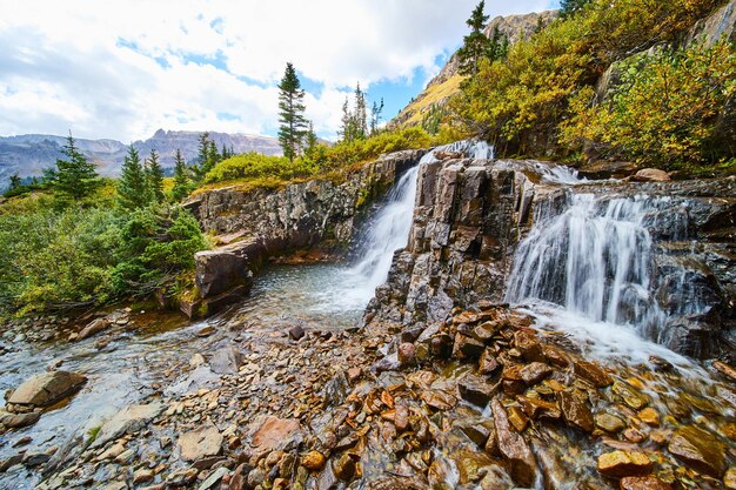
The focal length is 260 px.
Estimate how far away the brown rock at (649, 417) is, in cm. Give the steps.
Edge pixels: (636, 416), (659, 416)
Physical size ≈ 33.9 cm
Size in the image = 659 - 636 = 23 px
Distance = focal length × physical size / size in the image = 260 × 33.9 / 23 = 383.2 cm
